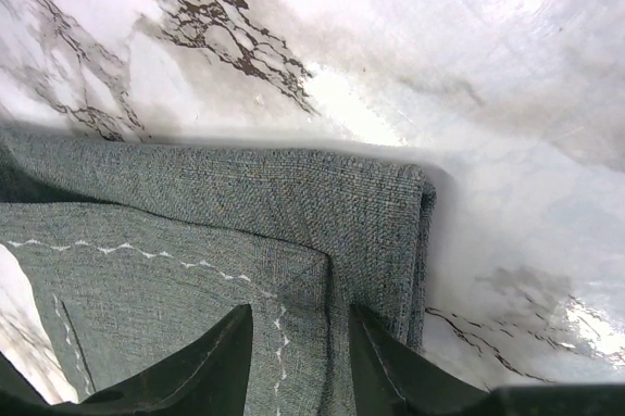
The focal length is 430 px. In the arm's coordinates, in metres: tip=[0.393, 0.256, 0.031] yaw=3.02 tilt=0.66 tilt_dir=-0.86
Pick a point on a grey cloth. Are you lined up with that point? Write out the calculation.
Grey cloth: pixel (325, 229)
Spot straight below the gripper: (308, 307)
Offset right in the picture ≈ 0.007 m
Offset up in the picture ≈ 0.031 m
Picture right, in the arm's axes = (cos(yaw), sin(yaw)) = (cos(3.02), sin(3.02)) = (-0.993, 0.121)
Picture up, in the arm's axes = (-sin(yaw), cos(yaw)) = (-0.121, -0.993)
Move = offset right × picture right + offset up × picture up = 0.007 × (-0.993, 0.121) + 0.031 × (-0.121, -0.993) = (-0.011, -0.030) m
New position = tip + move = (0.393, 0.256) + (-0.011, -0.030) = (0.382, 0.226) m
Distance to move = √((-0.011)² + (-0.030)²) = 0.032 m
Lined up (within 0.02 m)? 0.032 ≥ 0.02, so no
